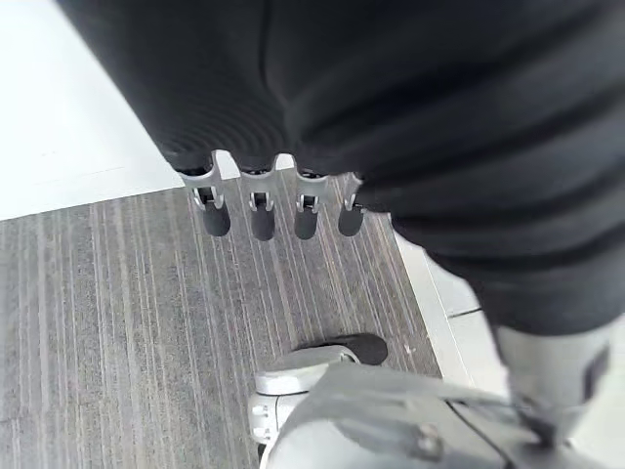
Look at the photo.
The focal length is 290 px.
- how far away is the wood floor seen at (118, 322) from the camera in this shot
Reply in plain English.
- Relative to the camera, the wood floor seen at (118, 322) sits at a depth of 56 centimeters.
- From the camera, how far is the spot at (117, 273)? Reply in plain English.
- The depth of the spot at (117, 273) is 58 centimeters.
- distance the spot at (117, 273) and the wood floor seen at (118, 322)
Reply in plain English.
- The spot at (117, 273) and the wood floor seen at (118, 322) sit about 9 centimeters from each other.
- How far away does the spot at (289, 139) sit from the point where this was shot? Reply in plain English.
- The spot at (289, 139) is at a depth of 8 centimeters.
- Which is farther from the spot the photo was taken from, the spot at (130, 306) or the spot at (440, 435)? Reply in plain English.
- Between the spot at (440, 435) and the spot at (130, 306), the one that lies farther from the camera is the spot at (130, 306).
